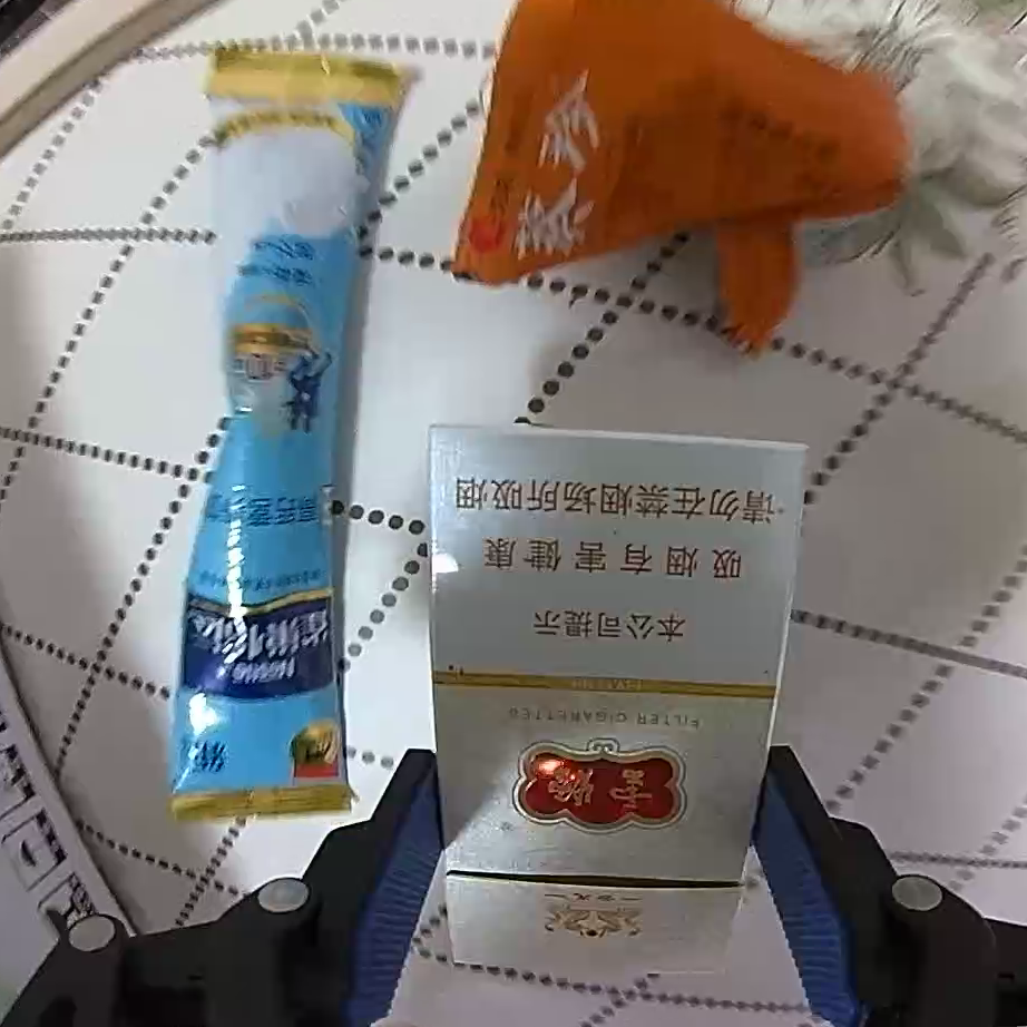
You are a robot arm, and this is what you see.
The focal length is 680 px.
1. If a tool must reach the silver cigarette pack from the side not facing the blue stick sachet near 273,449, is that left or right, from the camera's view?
Right.
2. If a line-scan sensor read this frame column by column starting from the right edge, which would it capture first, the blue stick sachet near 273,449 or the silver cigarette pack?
The silver cigarette pack.
